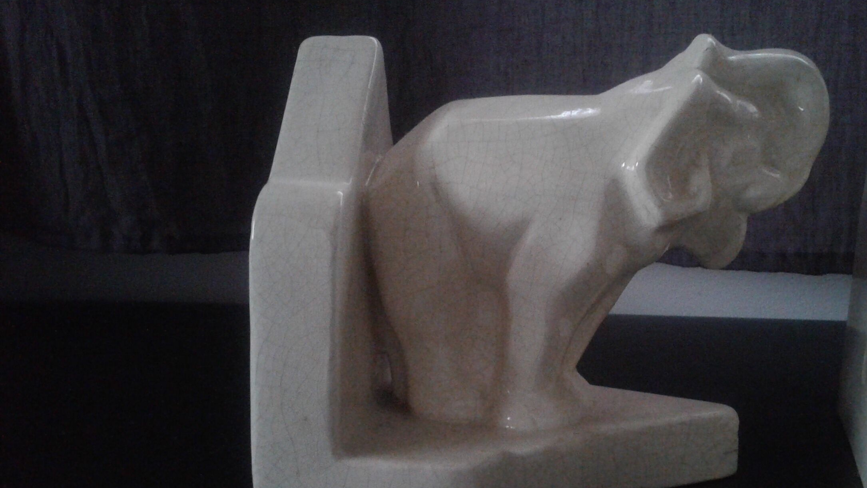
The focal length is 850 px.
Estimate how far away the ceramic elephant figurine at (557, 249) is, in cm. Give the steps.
Edges: (370, 179), (807, 176)
True span ≈ 16.1 cm
Span in pixels = √((807 − 370)² + (179 − 176)²) = 437 px
Distance from the camera = focal length × true span / span in pixels = 850 × 16.1 / 437 = 31.3 cm
